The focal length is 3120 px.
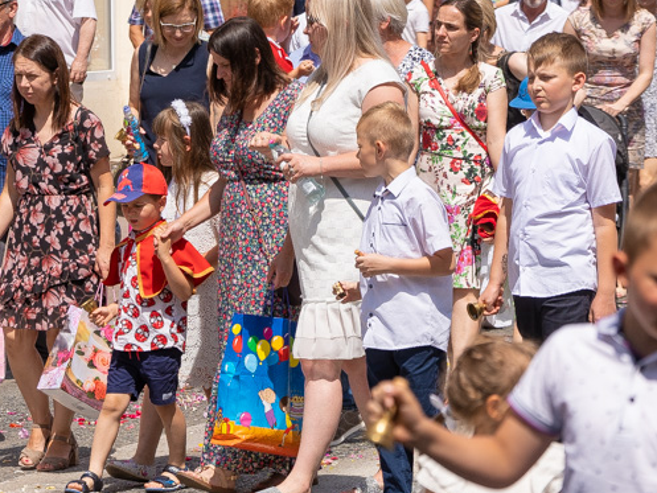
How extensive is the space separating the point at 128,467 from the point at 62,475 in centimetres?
61

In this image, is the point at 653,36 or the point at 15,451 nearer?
the point at 15,451

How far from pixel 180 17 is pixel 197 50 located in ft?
3.28

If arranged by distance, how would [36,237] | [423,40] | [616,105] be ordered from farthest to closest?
[423,40] → [616,105] → [36,237]

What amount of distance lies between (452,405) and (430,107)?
8.54m

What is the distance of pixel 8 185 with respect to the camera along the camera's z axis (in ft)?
49.2

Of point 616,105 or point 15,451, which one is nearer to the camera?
point 15,451

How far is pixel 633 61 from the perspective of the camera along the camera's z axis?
19.6 meters

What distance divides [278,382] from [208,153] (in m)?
1.93

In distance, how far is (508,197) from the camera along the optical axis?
39.7ft

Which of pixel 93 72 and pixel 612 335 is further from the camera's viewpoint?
pixel 93 72

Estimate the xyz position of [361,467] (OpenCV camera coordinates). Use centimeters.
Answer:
(15, 101, 1431)

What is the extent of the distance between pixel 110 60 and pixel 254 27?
20.4 metres

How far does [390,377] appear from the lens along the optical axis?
452 inches

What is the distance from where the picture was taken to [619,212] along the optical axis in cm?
2040

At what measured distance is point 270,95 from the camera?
525 inches

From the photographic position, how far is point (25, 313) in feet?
48.2

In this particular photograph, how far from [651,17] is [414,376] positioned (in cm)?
882

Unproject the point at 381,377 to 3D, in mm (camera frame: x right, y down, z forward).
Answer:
(197, 487, 11601)

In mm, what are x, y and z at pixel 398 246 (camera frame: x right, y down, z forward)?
(253, 0, 11256)

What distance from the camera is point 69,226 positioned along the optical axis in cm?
1467

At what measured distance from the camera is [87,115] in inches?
579

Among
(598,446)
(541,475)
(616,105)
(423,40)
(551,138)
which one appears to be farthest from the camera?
(423,40)
